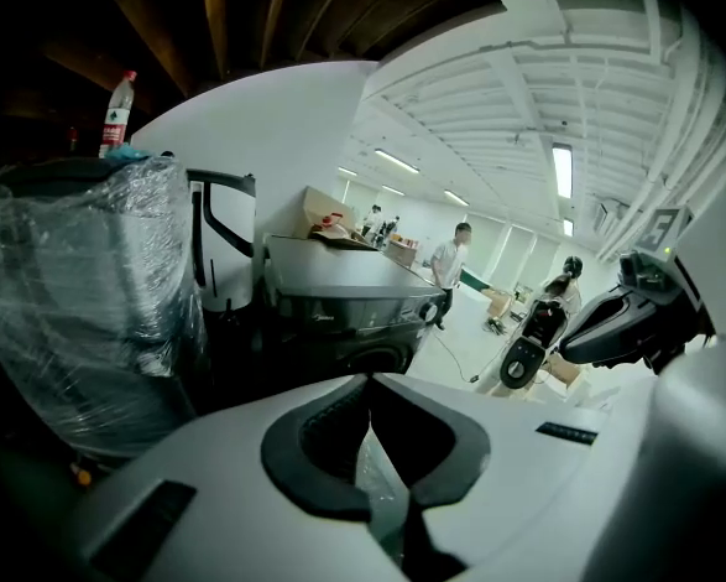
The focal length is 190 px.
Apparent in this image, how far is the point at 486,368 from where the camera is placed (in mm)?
2208

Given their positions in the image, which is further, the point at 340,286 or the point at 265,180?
the point at 265,180

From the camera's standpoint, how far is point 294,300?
378 millimetres

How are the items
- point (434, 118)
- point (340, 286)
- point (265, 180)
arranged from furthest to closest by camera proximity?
point (434, 118) > point (265, 180) > point (340, 286)

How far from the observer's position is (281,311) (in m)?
0.376

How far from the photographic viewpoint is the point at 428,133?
2.279m

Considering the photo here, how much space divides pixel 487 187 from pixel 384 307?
4.792 metres

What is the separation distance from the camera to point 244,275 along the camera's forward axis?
1081 mm

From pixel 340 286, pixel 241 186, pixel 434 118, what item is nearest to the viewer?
pixel 340 286

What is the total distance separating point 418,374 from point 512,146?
3132 mm

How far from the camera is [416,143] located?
110.79 inches

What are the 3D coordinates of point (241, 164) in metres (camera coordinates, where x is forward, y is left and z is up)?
(1.089, 0.906, 0.945)

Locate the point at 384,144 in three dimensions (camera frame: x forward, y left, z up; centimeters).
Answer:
(330.4, -44.3, 307.3)

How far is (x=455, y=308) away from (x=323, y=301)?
11.193 feet

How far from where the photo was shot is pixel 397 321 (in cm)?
55.9

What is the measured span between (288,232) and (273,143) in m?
0.756

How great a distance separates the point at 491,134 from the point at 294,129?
238.5cm

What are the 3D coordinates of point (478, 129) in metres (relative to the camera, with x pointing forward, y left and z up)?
(1.735, -1.499, 2.091)

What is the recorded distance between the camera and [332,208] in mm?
1611

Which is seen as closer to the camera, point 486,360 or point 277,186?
point 277,186

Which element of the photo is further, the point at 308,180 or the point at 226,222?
the point at 308,180

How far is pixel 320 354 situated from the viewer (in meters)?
0.474

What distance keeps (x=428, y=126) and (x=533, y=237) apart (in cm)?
456.7
